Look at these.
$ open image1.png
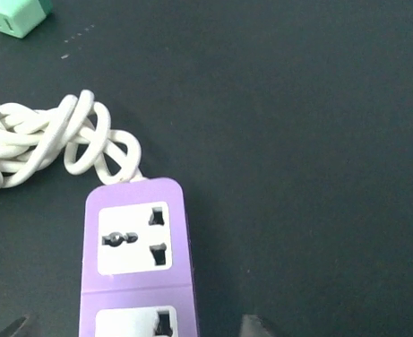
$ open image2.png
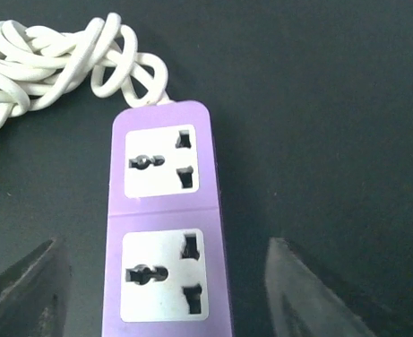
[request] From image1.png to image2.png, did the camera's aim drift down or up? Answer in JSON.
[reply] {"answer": "down"}
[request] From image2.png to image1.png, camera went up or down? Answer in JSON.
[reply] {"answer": "up"}
